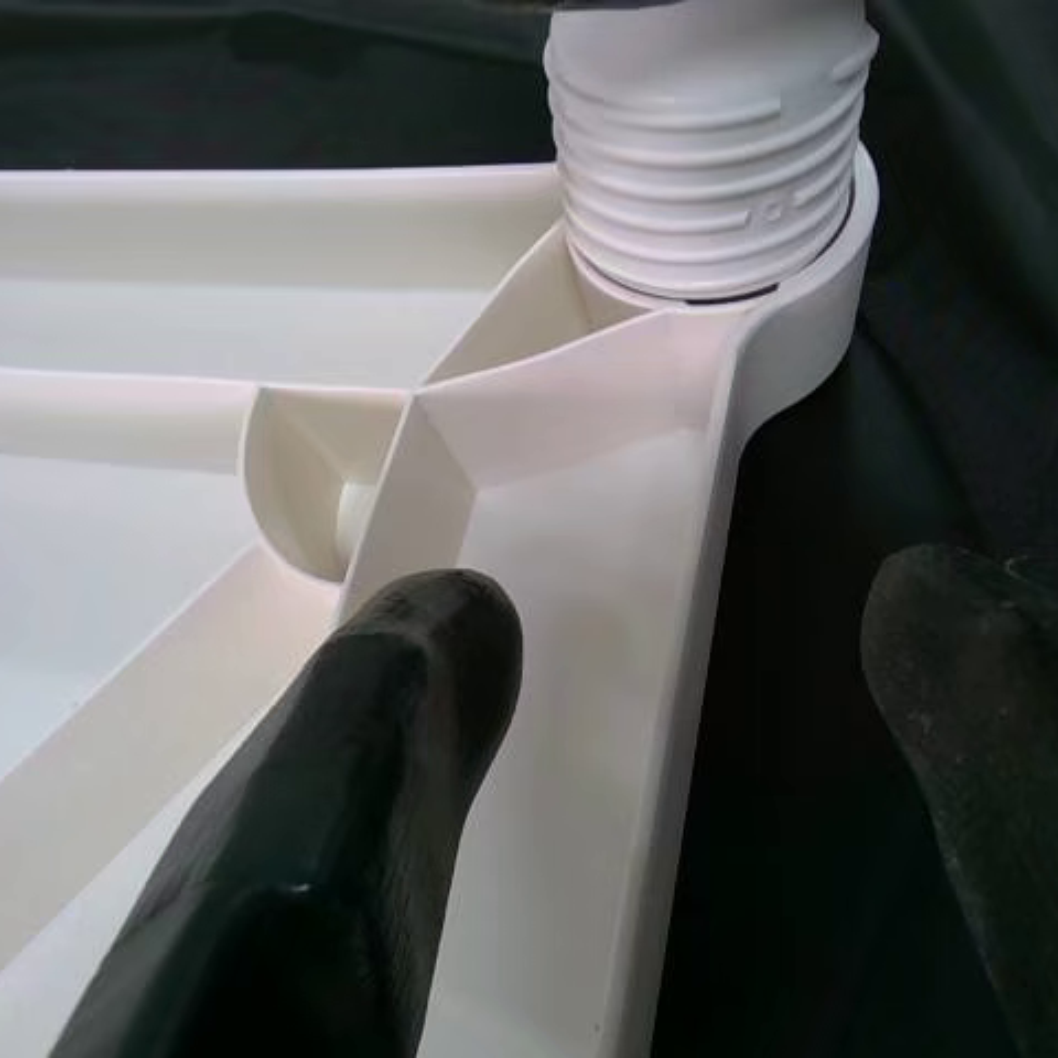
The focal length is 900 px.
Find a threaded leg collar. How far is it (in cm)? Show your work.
Pixel: (710, 173)
Opposite edges: (558, 152), (856, 152)
Size in pixels = 856 - 558 = 298 px
Actual size: about 5.0 cm
Depth = focal length * actual size / size in pixels = 900 * 5.0 / 298 = 15.1 cm
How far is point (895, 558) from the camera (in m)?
0.10
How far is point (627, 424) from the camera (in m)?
0.17
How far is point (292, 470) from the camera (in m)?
0.17
